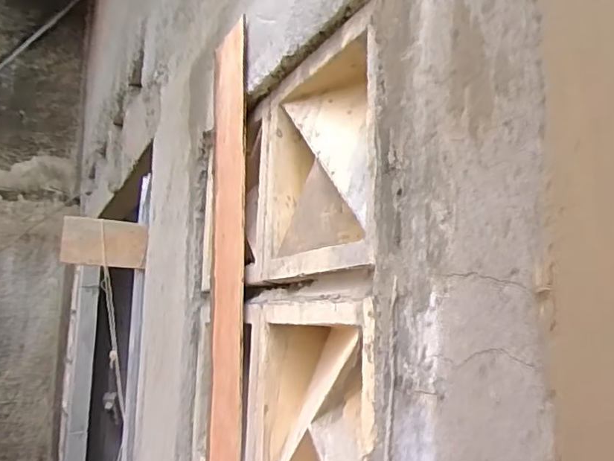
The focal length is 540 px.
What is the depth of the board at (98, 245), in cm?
100.4
